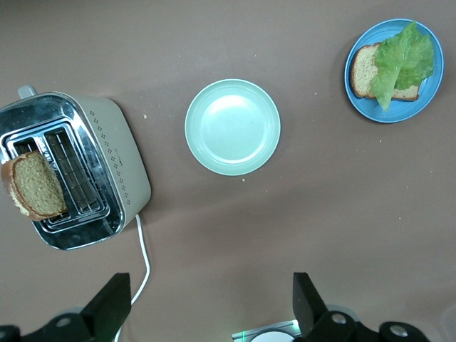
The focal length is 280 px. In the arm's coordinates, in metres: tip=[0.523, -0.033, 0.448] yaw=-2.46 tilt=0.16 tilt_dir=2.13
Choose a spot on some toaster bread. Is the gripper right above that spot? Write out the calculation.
Toaster bread: at (30, 182)
Spot straight below the gripper: (229, 153)
Gap right in the picture ≈ -0.295 m
Gap up in the picture ≈ -0.004 m
Picture right, in the arm's axes = (cos(yaw), sin(yaw)) = (cos(-2.46), sin(-2.46)) = (-0.777, -0.630)
Picture up, in the arm's axes = (-sin(yaw), cos(yaw)) = (0.630, -0.777)
Move = gap right * picture right + gap up * picture up = -0.295 * (-0.777, -0.630) + (-0.004) * (0.630, -0.777) = (0.227, 0.189) m
Target = tip + move = (0.523, -0.033) + (0.227, 0.189) = (0.750, 0.156) m
Length of the move = sqrt(0.227^2 + 0.189^2) = 0.295 m
Lined up (within 0.02 m)? 0.295 >= 0.02, so no
